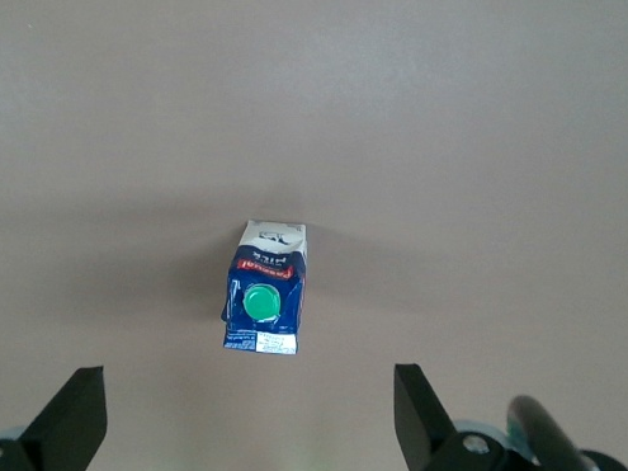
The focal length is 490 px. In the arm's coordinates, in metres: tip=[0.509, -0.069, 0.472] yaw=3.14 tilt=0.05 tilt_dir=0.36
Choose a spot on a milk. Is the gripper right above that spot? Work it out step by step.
Milk: at (267, 305)
Spot straight below the gripper: (287, 192)
Gap right in the picture: about -0.014 m
Gap up in the picture: about -0.077 m
Picture right, in the arm's axes = (cos(yaw), sin(yaw)) = (cos(3.14), sin(3.14)) = (-1.000, 0.002)
Picture up, in the arm's axes = (-sin(yaw), cos(yaw)) = (-0.002, -1.000)
Move = gap right * picture right + gap up * picture up = -0.014 * (-1.000, 0.002) + (-0.077) * (-0.002, -1.000) = (0.014, 0.077) m
New position = tip + move = (0.509, -0.069) + (0.014, 0.077) = (0.523, 0.008) m
Distance to move = sqrt(0.014^2 + 0.077^2) = 0.078 m
Lined up (within 0.02 m)? 0.078 >= 0.02, so no
